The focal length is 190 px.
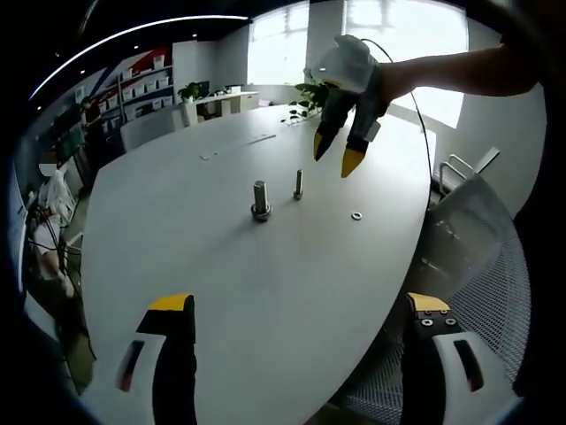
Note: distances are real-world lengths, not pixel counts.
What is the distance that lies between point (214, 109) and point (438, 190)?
3.506m

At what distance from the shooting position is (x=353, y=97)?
223 millimetres

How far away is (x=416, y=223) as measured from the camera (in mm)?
324

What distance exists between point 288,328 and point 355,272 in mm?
120

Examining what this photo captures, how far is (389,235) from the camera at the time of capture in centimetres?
29.9

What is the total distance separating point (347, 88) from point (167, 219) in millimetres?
373

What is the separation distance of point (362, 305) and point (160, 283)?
277mm

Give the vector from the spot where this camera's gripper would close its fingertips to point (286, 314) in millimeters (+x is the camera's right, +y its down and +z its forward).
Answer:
(-10, 55, 82)

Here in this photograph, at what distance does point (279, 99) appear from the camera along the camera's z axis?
10.392ft

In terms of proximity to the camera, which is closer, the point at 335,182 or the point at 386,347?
the point at 386,347

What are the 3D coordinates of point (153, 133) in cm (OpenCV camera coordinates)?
(-82.2, -49.5, 79.7)

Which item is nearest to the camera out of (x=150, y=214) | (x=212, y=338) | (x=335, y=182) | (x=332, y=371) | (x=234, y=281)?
(x=332, y=371)

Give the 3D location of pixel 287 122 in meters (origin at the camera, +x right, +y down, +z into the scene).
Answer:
(-0.025, -0.475, 0.858)

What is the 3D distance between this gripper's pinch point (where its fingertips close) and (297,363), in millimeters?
102

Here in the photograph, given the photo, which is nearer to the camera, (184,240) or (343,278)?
(343,278)

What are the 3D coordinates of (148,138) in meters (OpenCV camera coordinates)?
(-0.852, -0.463, 0.788)

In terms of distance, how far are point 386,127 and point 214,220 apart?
122.1 cm

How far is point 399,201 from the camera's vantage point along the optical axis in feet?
1.245

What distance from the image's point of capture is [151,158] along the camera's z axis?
55.2 cm

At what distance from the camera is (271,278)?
0.768ft

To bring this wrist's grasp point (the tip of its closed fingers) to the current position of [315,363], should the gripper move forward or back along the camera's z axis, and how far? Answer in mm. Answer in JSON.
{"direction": "forward", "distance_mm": 37}

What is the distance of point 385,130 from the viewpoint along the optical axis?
94.2 centimetres

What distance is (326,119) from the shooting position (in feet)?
0.862

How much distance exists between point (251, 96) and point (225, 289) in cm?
366.0

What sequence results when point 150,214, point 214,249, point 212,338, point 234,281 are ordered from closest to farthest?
point 212,338 < point 234,281 < point 214,249 < point 150,214

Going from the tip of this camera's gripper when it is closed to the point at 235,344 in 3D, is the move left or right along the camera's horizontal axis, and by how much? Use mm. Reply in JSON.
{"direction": "left", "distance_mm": 66}

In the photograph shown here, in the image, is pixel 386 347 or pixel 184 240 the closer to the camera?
pixel 386 347
